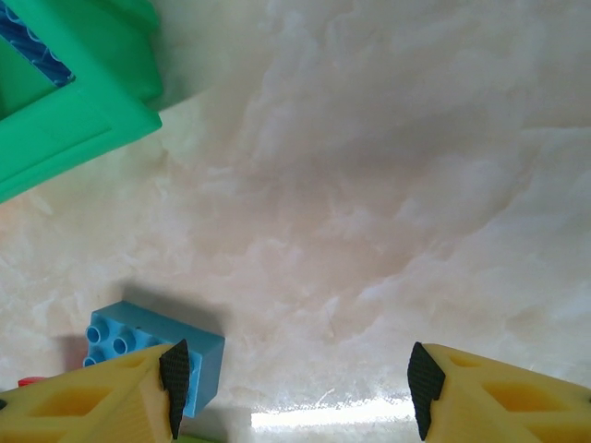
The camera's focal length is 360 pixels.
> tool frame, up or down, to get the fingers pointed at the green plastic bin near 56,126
Up
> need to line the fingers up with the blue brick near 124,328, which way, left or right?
Left
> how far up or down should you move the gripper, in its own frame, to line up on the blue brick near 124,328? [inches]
1.7 in down
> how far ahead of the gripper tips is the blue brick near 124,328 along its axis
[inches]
2.4 in
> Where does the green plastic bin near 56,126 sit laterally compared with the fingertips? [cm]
9.5 cm left
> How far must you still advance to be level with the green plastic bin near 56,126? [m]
0.077 m
